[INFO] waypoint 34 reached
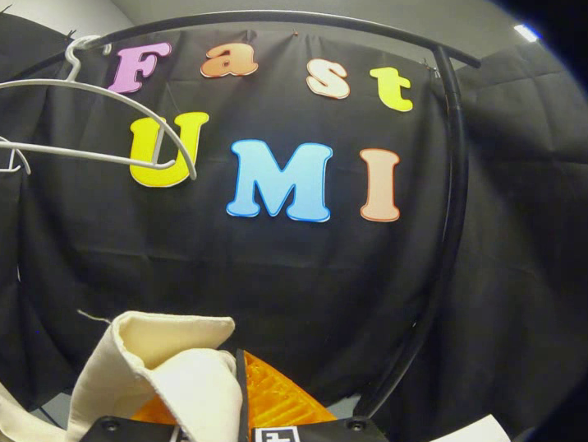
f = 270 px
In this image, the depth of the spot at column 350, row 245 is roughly nine hundred one millimetres.
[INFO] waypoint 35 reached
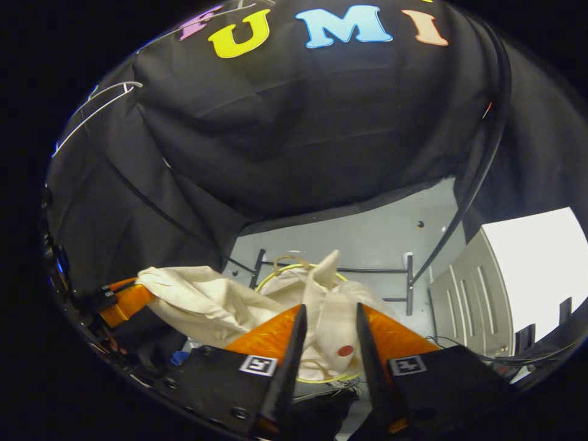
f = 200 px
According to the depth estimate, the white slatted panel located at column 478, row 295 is two hundred eighty-two millimetres from the camera.
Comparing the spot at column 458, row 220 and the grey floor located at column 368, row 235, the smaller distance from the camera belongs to the spot at column 458, row 220.
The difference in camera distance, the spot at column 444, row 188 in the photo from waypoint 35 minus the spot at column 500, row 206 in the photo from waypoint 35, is four hundred thirty-nine millimetres.
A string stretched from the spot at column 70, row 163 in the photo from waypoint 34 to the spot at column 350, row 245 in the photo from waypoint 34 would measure one thousand one hundred fourteen millimetres.
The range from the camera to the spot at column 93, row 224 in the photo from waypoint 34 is seven hundred thirty-one millimetres.
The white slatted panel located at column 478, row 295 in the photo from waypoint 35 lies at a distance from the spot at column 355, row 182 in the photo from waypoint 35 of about eight hundred sixty-four millimetres.
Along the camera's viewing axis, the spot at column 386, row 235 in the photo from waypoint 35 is one thousand two millimetres out.
